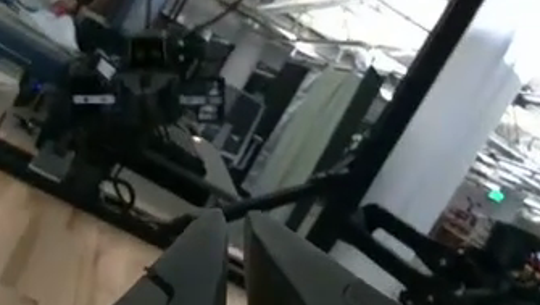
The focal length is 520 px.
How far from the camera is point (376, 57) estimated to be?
16.348ft

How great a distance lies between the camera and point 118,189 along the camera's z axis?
0.734 metres

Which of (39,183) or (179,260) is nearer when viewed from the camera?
(179,260)

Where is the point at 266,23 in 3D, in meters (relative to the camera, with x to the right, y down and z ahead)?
(-0.049, -1.238, 5.040)

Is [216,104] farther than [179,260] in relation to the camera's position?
Yes

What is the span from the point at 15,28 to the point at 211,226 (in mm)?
1086

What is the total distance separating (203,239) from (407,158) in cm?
408.8

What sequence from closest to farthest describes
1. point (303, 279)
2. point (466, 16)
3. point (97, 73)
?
point (303, 279) → point (97, 73) → point (466, 16)

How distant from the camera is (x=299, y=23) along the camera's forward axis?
197.59 inches

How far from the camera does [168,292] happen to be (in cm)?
6.7

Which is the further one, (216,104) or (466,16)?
(466,16)

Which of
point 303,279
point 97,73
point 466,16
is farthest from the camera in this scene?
point 466,16

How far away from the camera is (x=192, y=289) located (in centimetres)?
6.9

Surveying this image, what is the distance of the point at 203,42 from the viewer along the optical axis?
25.20 inches

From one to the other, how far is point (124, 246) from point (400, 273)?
445mm

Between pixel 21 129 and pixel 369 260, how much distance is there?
1.938 ft

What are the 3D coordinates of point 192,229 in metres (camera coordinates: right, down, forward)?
(-0.014, 0.014, 0.091)

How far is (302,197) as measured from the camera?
89.0 cm

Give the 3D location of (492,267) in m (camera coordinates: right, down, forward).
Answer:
(0.317, 0.166, 0.818)

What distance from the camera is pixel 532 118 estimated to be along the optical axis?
4948 millimetres

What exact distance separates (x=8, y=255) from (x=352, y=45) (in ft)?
15.630

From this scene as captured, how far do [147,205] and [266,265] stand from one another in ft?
2.390

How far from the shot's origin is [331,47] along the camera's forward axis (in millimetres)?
5020
